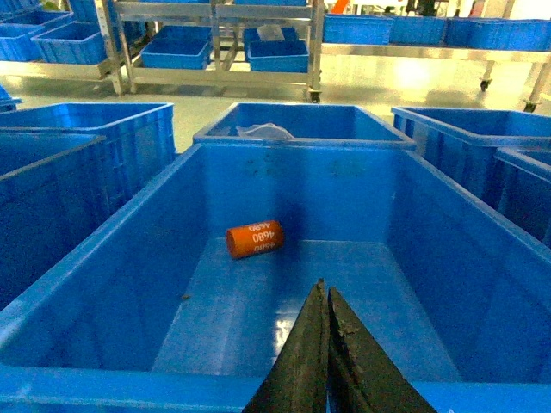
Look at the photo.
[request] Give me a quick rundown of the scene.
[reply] A large blue bin fills the middle of the view, with a small orange cylindrical item near its back wall and a dark pointed shape in the foreground. More blue bins sit around it. Metal racking with more blue containers stands in the background over a pale, shiny floor.
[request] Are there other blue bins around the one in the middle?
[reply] Yes, several.
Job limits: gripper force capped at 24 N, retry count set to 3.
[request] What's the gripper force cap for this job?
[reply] The gripper force is capped at 24 N.
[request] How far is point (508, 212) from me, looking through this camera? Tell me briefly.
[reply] It's about 50.9 cm away.
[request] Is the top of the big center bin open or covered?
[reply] Open.
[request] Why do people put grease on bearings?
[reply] Grease cuts friction and wear and helps keep dirt and moisture out.
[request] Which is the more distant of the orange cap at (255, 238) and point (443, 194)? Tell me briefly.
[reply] The orange cap at (255, 238) is further away.
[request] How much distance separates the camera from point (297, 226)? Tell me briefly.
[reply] Approximately 56.1 cm.
